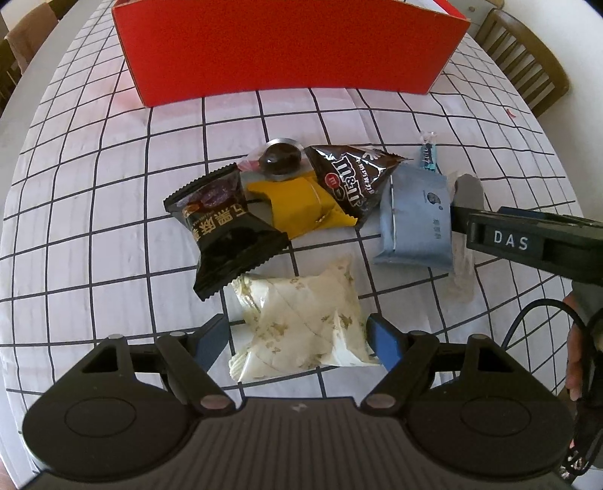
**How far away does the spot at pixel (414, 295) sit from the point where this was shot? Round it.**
18 centimetres

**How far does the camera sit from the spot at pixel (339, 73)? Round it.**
21 centimetres

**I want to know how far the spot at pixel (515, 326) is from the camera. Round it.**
18 centimetres

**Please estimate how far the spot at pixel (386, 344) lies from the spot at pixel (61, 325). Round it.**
20 centimetres

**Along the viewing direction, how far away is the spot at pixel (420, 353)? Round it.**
8 centimetres

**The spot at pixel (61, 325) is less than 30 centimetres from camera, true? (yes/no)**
yes

